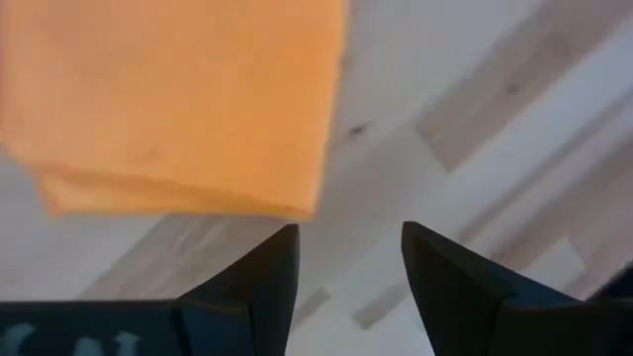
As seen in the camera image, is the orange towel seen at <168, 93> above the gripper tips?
Yes.

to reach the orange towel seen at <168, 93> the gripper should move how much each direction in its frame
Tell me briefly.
3 inches to the left, 2 inches up and 3 inches forward to get there.

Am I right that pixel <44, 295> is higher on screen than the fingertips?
No.

